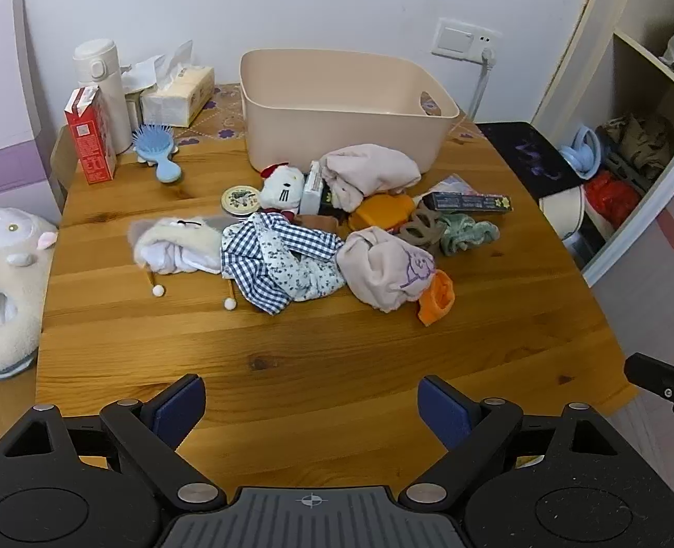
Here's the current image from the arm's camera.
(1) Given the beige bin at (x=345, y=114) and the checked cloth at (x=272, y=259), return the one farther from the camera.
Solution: That's the beige bin.
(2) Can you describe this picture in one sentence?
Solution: A robot's two dark grippers reach over a wooden table holding a pile of cloths and small items in front of an empty plastic bin, with a few more things near the wall.
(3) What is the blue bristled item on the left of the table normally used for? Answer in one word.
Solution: Brushing
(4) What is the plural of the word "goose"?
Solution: The plural of "goose" is "geese".
